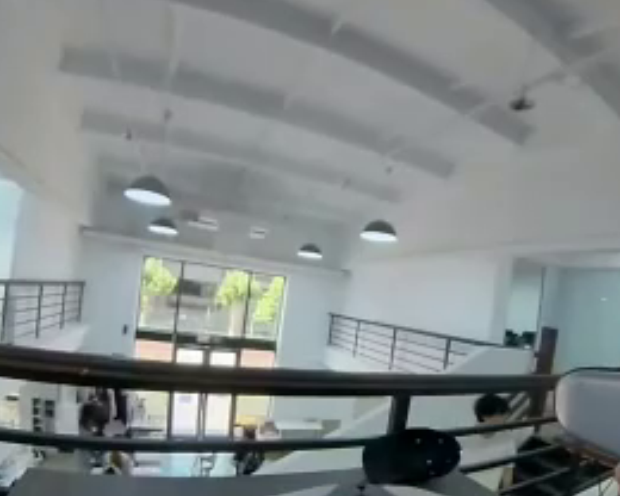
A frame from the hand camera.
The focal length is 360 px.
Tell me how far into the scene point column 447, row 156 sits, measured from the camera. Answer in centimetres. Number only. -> 504.7
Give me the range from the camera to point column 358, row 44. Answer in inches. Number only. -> 128.9
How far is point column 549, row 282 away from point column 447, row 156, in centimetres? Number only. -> 249.0
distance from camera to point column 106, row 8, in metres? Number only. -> 2.964
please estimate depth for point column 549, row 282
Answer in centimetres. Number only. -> 476.3
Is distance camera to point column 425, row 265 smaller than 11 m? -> Yes.
